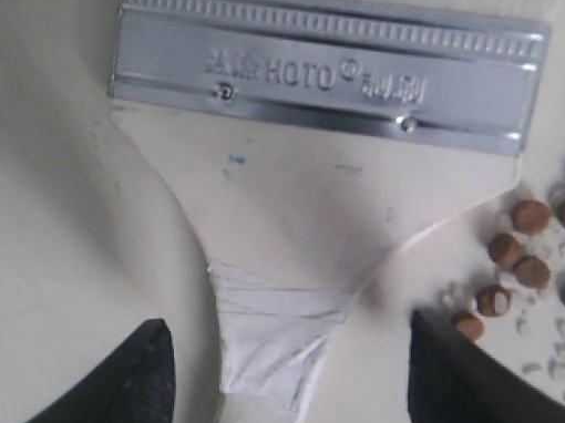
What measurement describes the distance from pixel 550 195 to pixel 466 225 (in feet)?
0.064

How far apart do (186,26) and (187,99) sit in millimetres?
16

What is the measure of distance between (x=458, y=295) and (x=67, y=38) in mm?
116

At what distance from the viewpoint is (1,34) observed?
139 millimetres

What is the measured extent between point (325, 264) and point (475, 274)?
1.47 inches

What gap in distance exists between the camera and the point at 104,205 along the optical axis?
0.142 m

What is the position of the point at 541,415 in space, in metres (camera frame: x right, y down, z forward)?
(0.036, 0.028, 0.077)

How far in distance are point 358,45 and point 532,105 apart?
0.128 feet

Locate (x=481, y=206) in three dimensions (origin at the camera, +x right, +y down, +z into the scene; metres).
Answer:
(0.047, -0.001, 0.129)

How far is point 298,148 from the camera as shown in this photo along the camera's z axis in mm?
122

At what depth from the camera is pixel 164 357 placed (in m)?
0.111

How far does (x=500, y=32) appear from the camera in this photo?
4.57 inches

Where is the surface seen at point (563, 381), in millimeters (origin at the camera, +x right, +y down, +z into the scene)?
(67, 40, 132)

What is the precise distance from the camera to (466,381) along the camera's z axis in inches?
3.45

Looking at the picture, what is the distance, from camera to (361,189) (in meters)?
0.122

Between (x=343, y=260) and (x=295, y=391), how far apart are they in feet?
0.109

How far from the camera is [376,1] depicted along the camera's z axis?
4.64 inches

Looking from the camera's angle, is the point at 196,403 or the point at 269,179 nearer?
the point at 269,179

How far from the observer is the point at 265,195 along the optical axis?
12.4 centimetres

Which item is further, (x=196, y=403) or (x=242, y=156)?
(x=196, y=403)
